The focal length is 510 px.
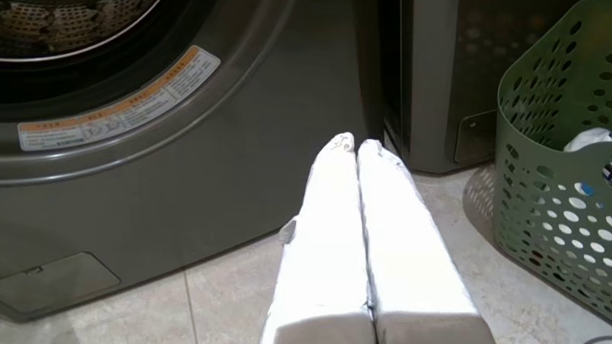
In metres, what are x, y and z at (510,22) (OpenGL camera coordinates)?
(0.244, 0.179, -0.613)

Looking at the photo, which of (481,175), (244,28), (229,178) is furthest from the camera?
(481,175)

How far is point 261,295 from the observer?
2.563ft

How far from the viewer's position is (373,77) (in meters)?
0.676

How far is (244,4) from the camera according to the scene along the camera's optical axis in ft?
1.762

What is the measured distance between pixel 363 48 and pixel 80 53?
33.7 cm

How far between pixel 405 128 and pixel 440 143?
58mm

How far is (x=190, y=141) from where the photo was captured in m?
0.612

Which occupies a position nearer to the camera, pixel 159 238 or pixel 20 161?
pixel 20 161

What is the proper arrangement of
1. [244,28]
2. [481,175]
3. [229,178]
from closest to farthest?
[244,28]
[229,178]
[481,175]

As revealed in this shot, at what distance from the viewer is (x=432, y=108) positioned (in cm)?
71.9

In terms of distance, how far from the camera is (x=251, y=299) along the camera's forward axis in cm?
78.0

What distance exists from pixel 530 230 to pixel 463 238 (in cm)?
15.6

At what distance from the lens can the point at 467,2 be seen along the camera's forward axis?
22.61 inches

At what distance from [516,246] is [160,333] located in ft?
1.777

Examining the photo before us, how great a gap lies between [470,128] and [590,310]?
1.002ft

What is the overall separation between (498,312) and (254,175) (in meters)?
0.397

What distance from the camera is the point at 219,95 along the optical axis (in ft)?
1.914

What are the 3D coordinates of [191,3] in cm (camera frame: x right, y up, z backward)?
(-11.7, 17.1, -52.2)

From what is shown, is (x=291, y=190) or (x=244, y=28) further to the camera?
(x=291, y=190)

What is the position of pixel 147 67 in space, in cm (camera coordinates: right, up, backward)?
(-17.3, 11.3, -55.7)

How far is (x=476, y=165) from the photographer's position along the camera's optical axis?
0.858 meters

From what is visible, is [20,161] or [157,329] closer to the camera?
[20,161]
